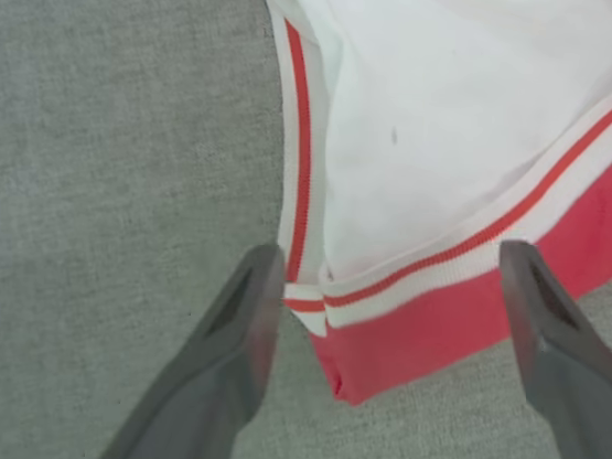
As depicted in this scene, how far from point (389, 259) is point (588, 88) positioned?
0.08 m

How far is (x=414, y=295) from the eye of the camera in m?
0.13

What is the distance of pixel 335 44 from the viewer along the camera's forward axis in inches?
5.13

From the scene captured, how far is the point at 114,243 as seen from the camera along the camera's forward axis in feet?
0.57

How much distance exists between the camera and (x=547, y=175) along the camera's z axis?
0.14 m

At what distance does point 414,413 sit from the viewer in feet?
0.56

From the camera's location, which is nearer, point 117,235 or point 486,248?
point 486,248

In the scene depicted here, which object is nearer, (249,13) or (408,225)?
(408,225)

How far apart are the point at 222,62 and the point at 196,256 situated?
6.1 cm

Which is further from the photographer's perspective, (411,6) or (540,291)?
(411,6)

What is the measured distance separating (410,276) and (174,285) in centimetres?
7.5

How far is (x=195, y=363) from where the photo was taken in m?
0.08

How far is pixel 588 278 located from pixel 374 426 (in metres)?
0.08

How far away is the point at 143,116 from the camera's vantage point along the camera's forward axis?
0.570 ft

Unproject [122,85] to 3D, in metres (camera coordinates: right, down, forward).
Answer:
(-0.055, -0.044, 0.175)

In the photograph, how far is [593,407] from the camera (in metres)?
0.07

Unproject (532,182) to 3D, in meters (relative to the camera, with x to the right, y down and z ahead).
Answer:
(0.063, -0.013, 0.141)

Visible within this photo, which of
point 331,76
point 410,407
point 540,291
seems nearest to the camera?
point 540,291

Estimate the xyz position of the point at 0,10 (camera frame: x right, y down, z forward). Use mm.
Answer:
(-93, -68, 179)

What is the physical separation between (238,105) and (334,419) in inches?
4.01

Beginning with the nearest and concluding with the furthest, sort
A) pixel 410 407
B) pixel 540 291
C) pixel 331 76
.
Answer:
pixel 540 291 < pixel 331 76 < pixel 410 407

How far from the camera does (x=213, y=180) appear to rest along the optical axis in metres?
0.17

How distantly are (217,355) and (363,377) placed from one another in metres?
0.08
